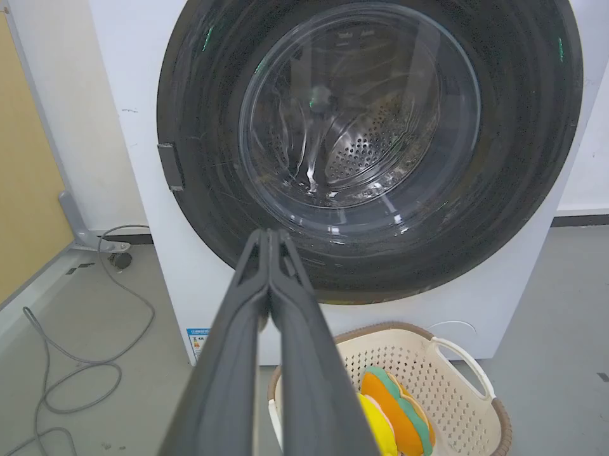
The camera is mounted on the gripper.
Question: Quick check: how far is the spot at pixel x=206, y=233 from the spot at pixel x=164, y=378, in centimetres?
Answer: Roughly 41.6 centimetres

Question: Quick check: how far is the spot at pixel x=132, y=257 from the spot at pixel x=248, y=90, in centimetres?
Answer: Roughly 89.5 centimetres

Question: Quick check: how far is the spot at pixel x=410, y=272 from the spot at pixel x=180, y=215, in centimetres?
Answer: Roughly 35.1 centimetres

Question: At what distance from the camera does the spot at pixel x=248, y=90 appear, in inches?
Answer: Roughly 14.9 inches

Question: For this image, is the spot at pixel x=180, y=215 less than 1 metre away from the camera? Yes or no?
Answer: Yes

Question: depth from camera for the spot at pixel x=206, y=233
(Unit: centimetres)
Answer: Roughly 43.4 centimetres

